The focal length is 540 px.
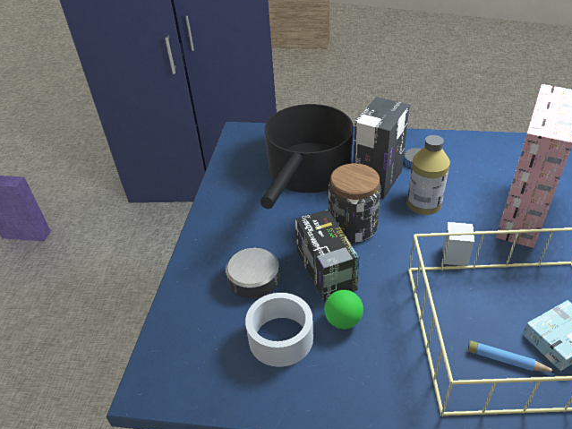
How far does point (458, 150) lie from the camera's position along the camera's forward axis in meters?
1.110

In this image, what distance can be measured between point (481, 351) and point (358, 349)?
17.0cm

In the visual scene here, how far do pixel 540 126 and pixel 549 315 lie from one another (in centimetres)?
27.5

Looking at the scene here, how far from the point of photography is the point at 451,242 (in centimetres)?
84.7

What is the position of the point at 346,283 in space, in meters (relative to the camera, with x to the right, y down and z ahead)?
(0.095, 0.107, 0.830)

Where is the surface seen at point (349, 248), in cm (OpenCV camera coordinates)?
(9.6, 5.2, 81.2)

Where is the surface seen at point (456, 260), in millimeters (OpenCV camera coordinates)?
(279, 75, 871)

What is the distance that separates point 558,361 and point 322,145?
2.027 feet

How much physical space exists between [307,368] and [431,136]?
0.438 meters

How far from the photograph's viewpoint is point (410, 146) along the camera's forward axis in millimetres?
1131

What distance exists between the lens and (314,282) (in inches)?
33.92

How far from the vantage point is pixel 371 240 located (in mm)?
932

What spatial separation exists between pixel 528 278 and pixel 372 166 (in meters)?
0.323

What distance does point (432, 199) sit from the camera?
948 mm

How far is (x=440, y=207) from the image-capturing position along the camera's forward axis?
3.214ft

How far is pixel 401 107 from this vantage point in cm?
95.8

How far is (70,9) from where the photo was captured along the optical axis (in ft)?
6.068
